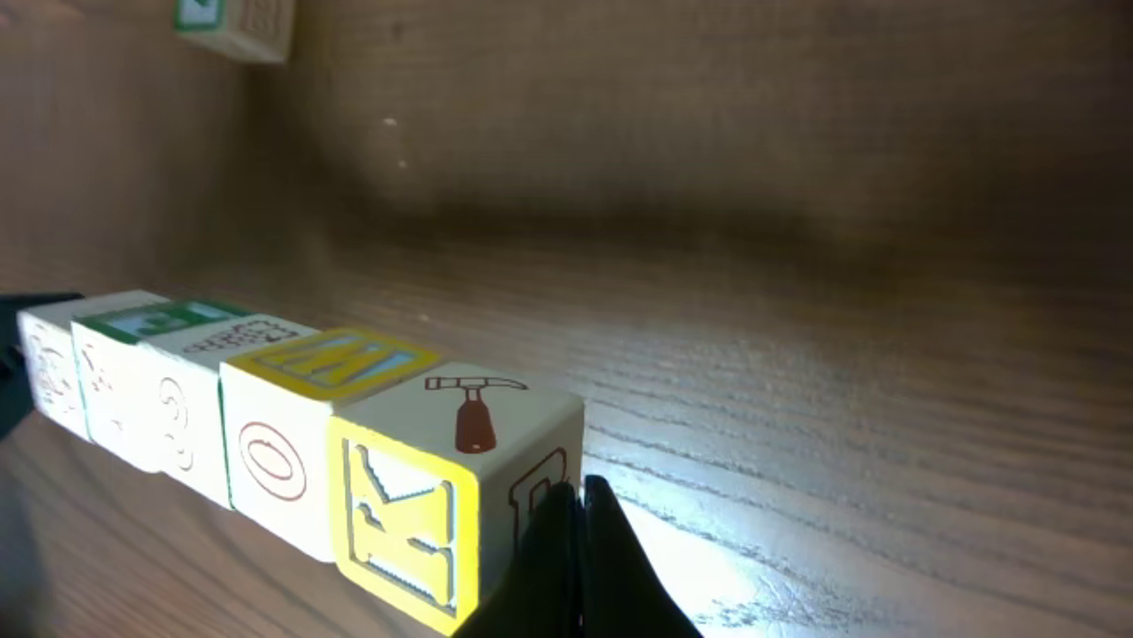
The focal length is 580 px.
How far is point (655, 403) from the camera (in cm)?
17.7
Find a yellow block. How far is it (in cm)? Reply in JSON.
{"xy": [408, 537], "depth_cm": 8.7}
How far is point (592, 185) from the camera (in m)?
0.18
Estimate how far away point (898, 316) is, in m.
0.15
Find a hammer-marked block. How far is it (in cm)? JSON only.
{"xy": [454, 449], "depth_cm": 8.5}
